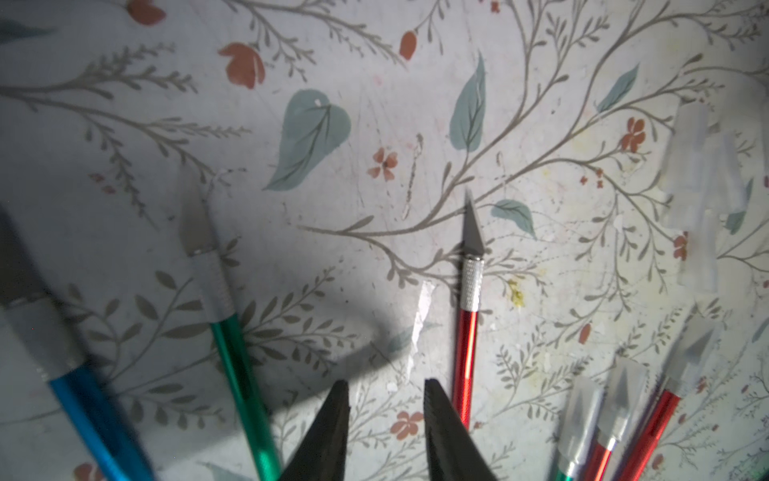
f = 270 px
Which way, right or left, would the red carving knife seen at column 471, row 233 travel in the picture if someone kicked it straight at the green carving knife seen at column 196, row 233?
left
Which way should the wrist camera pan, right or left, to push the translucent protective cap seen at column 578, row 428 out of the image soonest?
left
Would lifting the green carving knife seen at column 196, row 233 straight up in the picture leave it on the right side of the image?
no
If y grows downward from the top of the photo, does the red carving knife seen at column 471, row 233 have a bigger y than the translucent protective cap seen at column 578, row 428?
no
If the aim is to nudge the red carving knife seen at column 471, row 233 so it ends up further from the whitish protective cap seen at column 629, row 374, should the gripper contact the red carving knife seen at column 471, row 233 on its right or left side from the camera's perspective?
right
